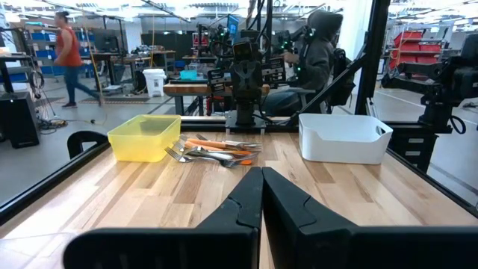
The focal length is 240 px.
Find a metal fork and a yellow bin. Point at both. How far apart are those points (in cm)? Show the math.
Metal fork: at (183, 159), depth: about 57.1 cm
Yellow bin: at (140, 138), depth: about 54.2 cm
Gap in the image plane: about 10.3 cm
Depth gap = 57.1 - 54.2 = 2.9 cm
Distance = sqrt(gap in the image plane^2 + depth gap^2) = sqrt(10.3^2 + 2.9^2) = 10.7 cm
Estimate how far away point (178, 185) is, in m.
0.47
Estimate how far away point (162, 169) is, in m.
0.53
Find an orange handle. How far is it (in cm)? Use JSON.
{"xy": [213, 144], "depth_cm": 63.5}
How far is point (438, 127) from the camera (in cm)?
74.3
